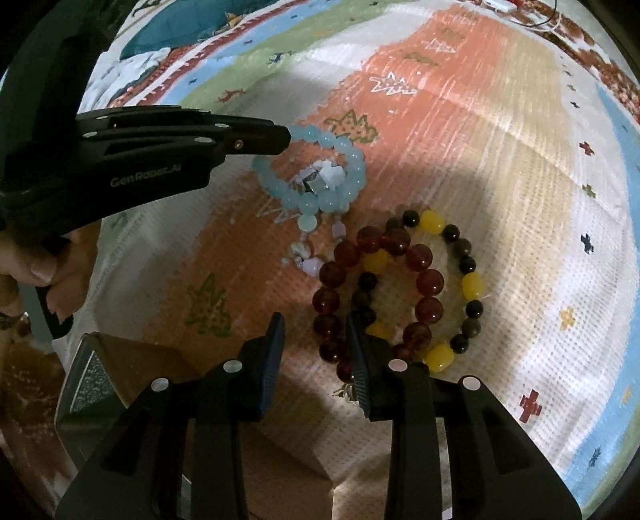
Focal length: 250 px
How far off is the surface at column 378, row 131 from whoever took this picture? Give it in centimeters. 14.7
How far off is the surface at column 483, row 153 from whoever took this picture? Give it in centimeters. 12.7
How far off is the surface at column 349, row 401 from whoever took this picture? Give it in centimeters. 10.6
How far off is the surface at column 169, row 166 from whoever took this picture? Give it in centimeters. 6.8
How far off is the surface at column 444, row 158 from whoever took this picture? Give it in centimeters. 13.1
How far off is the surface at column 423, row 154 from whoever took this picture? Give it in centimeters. 13.5
